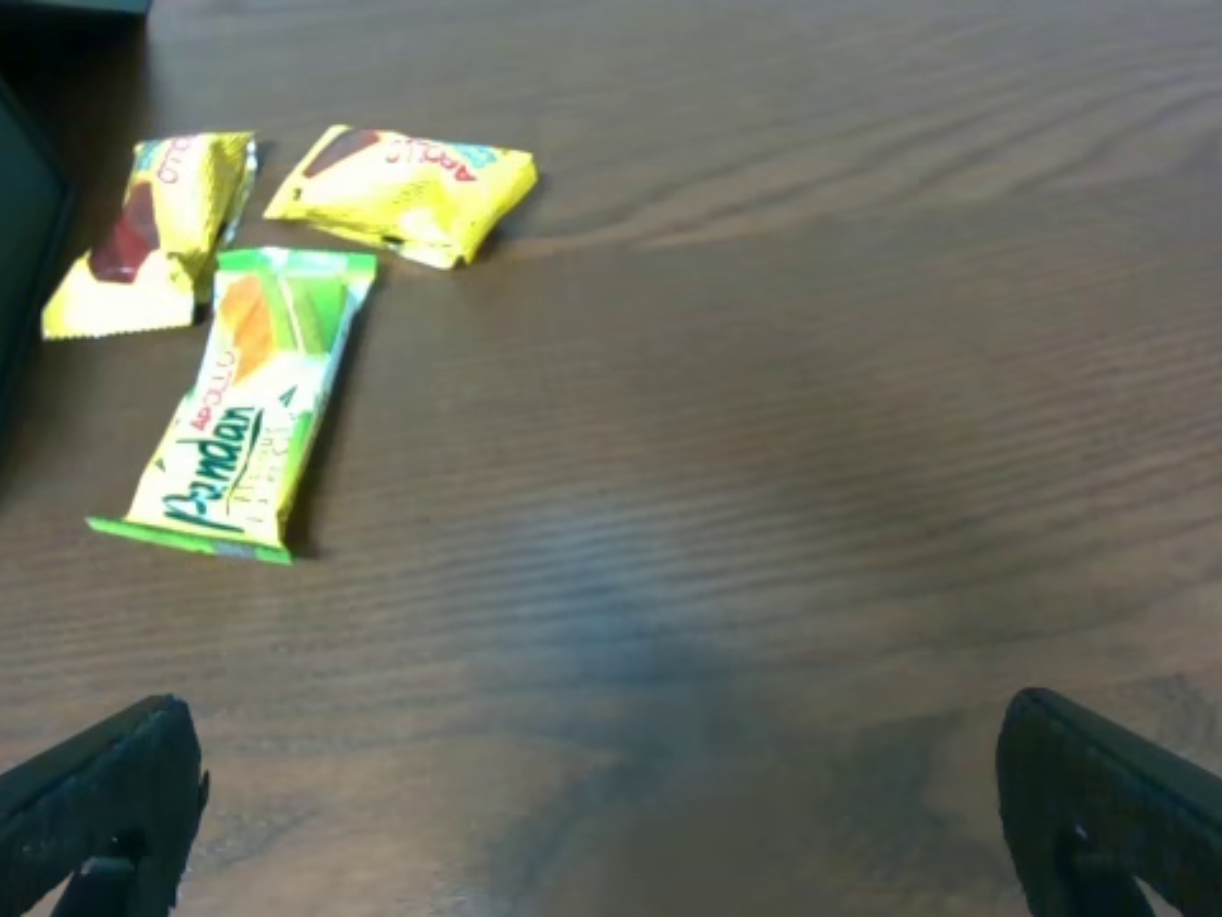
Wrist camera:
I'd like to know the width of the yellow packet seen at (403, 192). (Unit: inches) 1.5 inches
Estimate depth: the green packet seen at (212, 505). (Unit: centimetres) 22.9 centimetres
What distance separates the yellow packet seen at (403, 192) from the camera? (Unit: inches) 11.6 inches
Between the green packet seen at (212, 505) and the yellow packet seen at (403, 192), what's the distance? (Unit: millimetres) 132 millimetres
